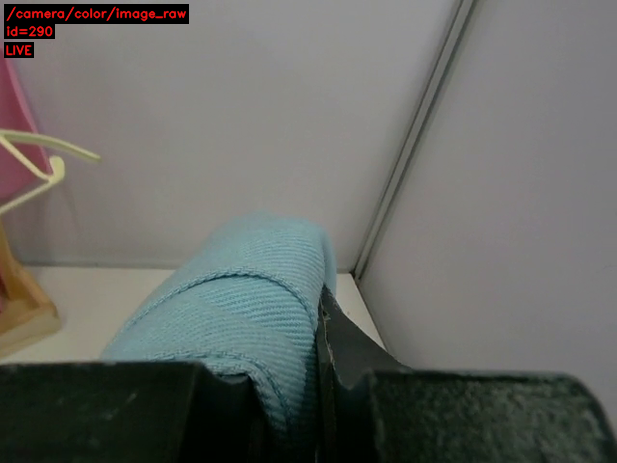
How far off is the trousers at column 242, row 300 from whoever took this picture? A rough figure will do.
0.09 m

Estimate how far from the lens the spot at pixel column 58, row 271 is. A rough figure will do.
0.69 m

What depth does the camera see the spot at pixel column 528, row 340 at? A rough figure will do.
0.48 m

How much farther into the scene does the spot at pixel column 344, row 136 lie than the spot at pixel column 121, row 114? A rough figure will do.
0.12 m

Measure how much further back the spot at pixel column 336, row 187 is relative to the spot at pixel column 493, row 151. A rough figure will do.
0.23 m

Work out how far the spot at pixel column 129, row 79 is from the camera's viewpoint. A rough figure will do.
0.57 m

